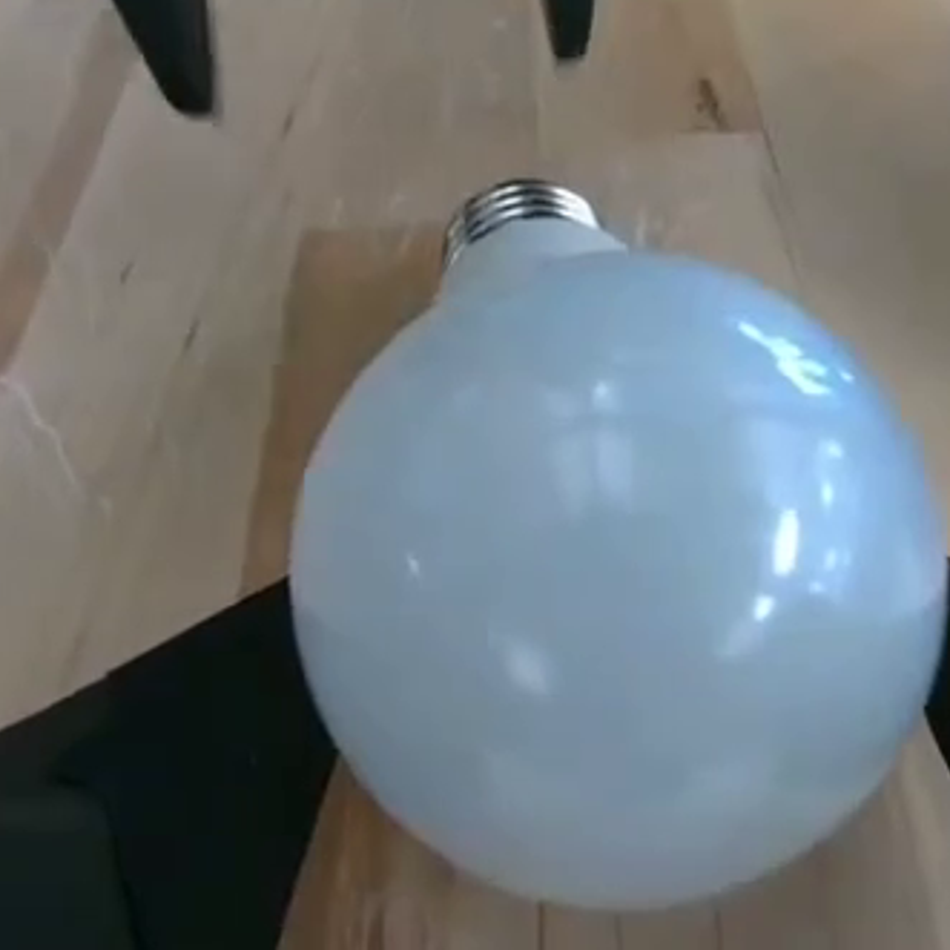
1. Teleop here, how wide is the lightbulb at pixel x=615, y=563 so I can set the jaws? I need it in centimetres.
5.4 centimetres
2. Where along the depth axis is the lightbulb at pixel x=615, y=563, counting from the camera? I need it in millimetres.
69 millimetres
